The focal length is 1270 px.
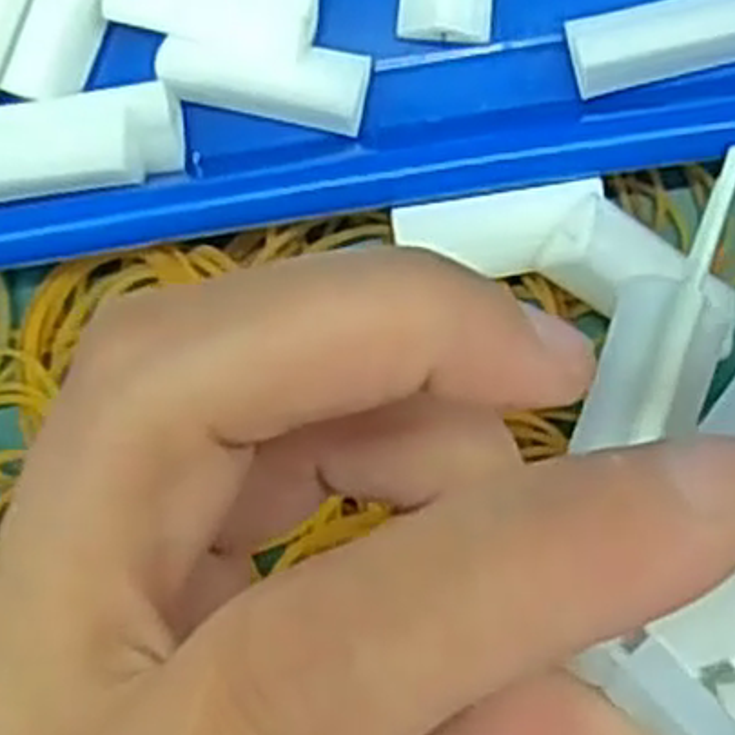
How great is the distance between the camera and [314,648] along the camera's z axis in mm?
107

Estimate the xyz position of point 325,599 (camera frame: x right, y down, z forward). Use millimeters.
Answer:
(-3, 19, 108)

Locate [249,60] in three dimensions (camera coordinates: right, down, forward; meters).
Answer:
(-0.026, -0.068, 0.279)

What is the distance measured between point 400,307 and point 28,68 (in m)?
0.195

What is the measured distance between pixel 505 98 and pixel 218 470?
0.183m

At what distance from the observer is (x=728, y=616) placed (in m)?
0.152

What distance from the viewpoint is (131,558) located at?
4.99 inches

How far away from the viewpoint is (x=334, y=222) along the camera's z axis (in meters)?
0.294

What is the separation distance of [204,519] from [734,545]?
0.052 m

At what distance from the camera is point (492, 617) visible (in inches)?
4.14

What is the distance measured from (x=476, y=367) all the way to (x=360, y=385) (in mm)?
12

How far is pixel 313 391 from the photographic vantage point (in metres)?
0.122

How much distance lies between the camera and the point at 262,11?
278 mm

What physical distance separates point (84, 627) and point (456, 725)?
49 mm

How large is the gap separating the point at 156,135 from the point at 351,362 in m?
0.173

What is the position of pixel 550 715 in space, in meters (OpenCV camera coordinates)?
(0.022, 0.041, 0.152)

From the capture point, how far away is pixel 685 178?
0.284 m

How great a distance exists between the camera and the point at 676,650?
15.2 centimetres
